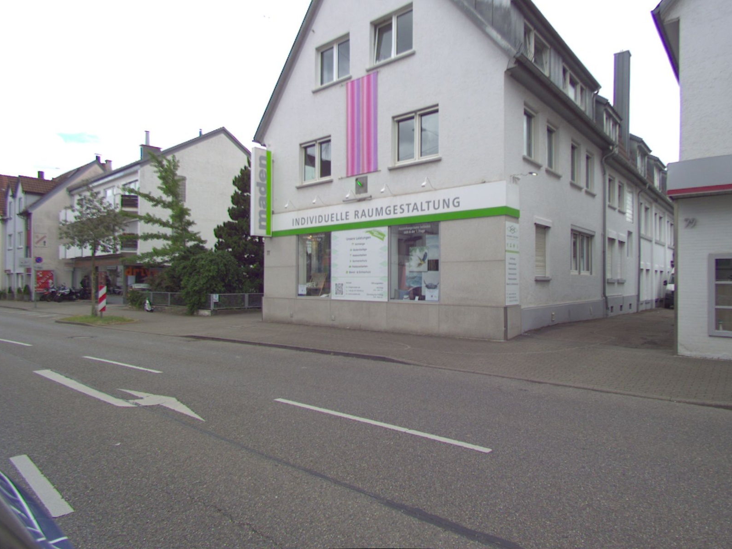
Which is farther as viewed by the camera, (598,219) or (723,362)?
(598,219)

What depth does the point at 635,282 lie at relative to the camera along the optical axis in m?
22.0

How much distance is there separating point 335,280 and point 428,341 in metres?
4.47

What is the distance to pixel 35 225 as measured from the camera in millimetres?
38858

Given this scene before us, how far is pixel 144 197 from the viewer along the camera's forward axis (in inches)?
1067

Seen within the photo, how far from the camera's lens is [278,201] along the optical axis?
16848 mm

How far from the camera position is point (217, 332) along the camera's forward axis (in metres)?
14.5

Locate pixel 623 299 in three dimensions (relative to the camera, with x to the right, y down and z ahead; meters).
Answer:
(11.49, 1.07, 19.93)

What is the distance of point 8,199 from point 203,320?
38506 millimetres

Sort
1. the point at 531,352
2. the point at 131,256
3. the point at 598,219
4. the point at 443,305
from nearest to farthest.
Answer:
1. the point at 531,352
2. the point at 443,305
3. the point at 598,219
4. the point at 131,256

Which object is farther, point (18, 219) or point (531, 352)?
point (18, 219)

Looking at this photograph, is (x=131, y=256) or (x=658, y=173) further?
(x=131, y=256)

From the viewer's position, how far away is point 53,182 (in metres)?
48.3

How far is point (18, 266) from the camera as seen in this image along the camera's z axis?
41901 millimetres

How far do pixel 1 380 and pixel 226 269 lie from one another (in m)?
13.7

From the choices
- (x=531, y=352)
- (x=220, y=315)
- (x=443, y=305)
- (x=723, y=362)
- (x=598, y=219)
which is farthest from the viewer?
(x=220, y=315)

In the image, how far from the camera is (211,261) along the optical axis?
20.8m

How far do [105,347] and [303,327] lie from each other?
220 inches

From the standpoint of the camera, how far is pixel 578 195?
50.3 feet

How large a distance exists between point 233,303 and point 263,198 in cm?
669

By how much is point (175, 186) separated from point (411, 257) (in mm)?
18087

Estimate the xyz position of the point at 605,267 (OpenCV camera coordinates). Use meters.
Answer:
(9.40, -0.26, 17.53)

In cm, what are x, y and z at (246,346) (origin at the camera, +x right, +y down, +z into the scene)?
(-305, 179, 1182)
